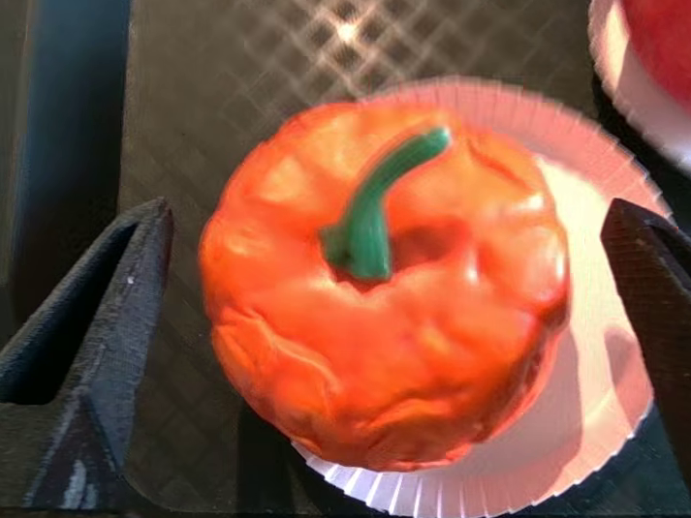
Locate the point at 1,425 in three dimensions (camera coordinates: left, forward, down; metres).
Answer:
(0.040, 0.072, 0.019)

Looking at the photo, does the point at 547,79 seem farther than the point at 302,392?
Yes

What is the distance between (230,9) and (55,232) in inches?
3.82

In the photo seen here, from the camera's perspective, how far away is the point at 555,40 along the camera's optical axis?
0.195 m

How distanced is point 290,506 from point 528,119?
13.0 cm

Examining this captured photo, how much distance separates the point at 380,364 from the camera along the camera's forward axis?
4.81 inches

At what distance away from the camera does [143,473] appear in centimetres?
18.5

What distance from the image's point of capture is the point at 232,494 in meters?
0.181

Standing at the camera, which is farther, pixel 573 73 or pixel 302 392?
pixel 573 73

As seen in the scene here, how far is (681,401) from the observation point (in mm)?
97

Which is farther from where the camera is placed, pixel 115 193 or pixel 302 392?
pixel 115 193

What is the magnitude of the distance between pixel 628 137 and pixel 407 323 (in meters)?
0.108

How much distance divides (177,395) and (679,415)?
0.136 meters

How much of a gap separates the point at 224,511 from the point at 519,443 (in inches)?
3.34

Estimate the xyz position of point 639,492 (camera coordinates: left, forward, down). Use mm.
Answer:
(-78, 169, 62)

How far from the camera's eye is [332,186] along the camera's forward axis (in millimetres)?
130

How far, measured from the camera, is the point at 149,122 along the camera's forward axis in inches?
8.36

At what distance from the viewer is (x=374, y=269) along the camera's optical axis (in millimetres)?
124

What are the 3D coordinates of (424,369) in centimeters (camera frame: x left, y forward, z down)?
(-1.5, 12.0, 2.1)

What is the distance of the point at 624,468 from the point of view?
17.0 cm
